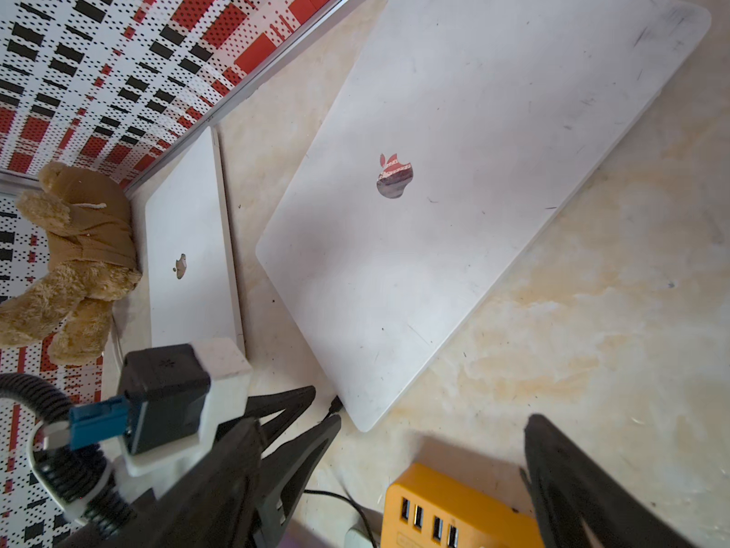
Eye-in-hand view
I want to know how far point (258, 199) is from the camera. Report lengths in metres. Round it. Around 0.37 metres.
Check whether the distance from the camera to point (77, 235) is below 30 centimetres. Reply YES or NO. NO.
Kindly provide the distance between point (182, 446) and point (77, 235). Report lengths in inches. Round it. Around 21 inches.
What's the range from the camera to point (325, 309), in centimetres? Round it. Around 27 centimetres.
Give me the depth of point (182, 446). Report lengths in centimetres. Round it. Around 16 centimetres.
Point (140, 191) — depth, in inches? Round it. Around 24 inches.
